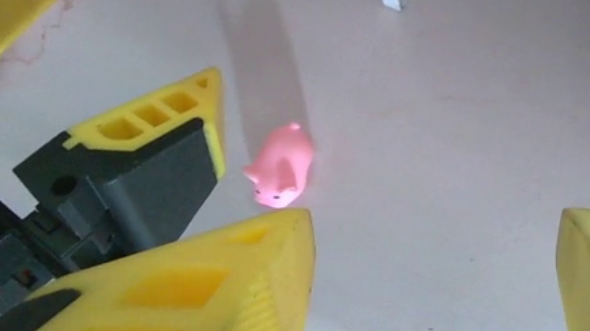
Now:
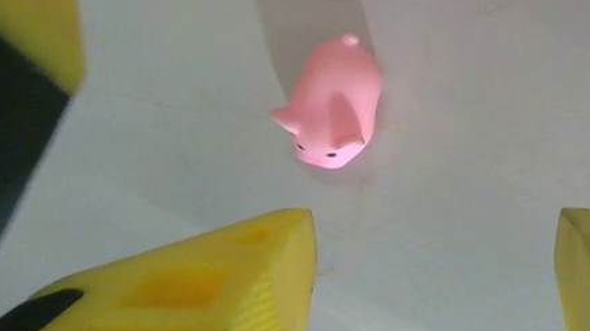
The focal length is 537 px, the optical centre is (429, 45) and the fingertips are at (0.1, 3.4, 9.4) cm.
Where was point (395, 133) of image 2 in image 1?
[319, 187]
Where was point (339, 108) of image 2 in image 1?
[284, 167]
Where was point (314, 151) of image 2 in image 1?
[266, 195]
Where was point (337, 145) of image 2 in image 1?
[280, 190]
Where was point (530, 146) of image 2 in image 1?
[407, 200]
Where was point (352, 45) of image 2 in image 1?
[295, 129]
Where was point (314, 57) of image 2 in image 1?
[271, 136]
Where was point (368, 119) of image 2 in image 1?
[302, 176]
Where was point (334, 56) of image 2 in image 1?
[284, 135]
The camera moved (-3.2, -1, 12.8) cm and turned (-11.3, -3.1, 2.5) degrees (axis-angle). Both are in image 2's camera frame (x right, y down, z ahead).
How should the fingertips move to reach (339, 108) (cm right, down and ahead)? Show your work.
Same point in image 1: (284, 167)
Lens distortion: small
Without the rotation = (284, 167) rotated by (11.3, 3.1, -2.5) degrees = (321, 64)
Parallax in y = 64 - 108 = -44 px
Pixels from centre = 64 - 45 = 19 px
Depth = (focal length * move down - pixels from centre * move ahead) / parallax = (537 * (-1) - 19 * 12.8) / (-44) = (-537 - 243.2) / (-44) = -780.2 / (-44) = 17.7 cm
Right of the camera = (x - centre x) * depth / focal length = (339 - 429) * 17.7 / 537 = -3.0 cm
Down from the camera = (y - centre y) * depth / focal length = (108 - 45) * 17.7 / 537 = 2.1 cm
From the fingertips = (right, down, depth) - fingertips = (-3.0, 2.1, 17.7) - (0.1, 3.4, 9.4) = (-3.1, -1.3, 8.3) cm
Between the fingers? no
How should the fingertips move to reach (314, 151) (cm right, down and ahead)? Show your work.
Same point in image 1: (266, 195)
Lens distortion: small
Without the rotation = (266, 195) rotated by (11.3, 3.1, -2.5) degrees = (306, 90)
Parallax in y = 90 - 151 = -61 px
Pixels from centre = 90 - 45 = 45 px
Depth = (focal length * move down - pixels from centre * move ahead) / parallax = (537 * (-1) - 45 * 12.8) / (-61) = (-537 - 576) / (-61) = -1113 / (-61) = 18.2 cm
Right of the camera = (x - centre x) * depth / focal length = (314 - 429) * 18.2 / 537 = -3.9 cm
Down from the camera = (y - centre y) * depth / focal length = (151 - 45) * 18.2 / 537 = 3.6 cm
From the fingertips = (right, down, depth) - fingertips = (-3.9, 3.6, 18.2) - (0.1, 3.4, 9.4) = (-4.0, 0.2, 8.8) cm
Between the fingers? no
